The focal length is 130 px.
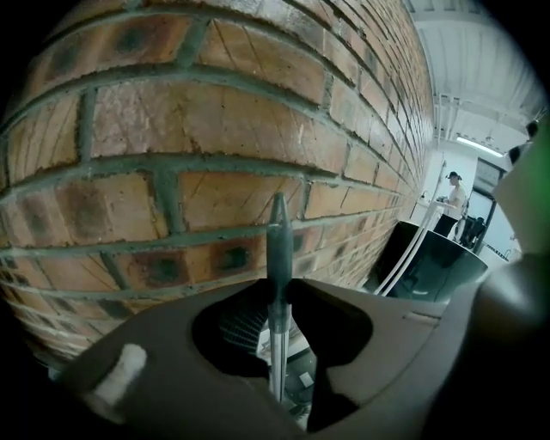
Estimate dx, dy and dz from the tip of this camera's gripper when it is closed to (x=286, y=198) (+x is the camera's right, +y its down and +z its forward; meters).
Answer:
(0.000, -0.072, 0.016)

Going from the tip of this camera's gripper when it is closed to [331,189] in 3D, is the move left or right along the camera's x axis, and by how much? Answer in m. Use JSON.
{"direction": "right", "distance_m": 0.060}

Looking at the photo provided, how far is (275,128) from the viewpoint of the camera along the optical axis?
91mm

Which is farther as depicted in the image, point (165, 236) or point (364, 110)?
point (364, 110)

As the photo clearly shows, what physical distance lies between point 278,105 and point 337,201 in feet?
0.47

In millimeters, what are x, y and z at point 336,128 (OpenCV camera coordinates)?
(64, -98, 120)

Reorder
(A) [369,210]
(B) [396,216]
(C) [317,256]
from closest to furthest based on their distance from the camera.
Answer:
(C) [317,256] < (A) [369,210] < (B) [396,216]

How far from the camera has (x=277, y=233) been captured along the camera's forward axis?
0.310 feet

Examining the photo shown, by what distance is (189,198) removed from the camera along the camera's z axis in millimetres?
81

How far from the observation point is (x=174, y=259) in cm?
9.1

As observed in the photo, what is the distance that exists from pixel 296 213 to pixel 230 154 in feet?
0.29

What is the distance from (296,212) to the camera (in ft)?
0.47

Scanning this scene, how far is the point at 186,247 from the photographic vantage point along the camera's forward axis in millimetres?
93

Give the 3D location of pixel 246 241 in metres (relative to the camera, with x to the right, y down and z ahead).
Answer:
(-0.031, 0.024, 0.123)

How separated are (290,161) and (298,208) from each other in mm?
51

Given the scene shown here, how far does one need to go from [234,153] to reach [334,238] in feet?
0.69

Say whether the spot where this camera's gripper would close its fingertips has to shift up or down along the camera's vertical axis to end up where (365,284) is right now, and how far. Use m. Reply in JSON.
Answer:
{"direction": "down", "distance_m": 0.543}

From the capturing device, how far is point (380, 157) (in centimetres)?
20.2

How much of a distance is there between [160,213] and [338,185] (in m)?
0.19

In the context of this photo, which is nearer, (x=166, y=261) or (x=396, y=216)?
(x=166, y=261)

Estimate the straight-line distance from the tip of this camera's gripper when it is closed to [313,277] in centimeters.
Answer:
17.0

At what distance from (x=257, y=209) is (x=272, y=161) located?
4.3cm

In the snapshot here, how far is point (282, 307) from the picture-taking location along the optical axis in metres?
0.10

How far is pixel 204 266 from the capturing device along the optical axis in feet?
0.36

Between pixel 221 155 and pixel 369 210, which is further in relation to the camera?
pixel 369 210

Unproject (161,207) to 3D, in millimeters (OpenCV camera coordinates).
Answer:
(-80, -7, 72)

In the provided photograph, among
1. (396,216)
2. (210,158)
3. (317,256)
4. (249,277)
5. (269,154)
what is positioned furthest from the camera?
(396,216)
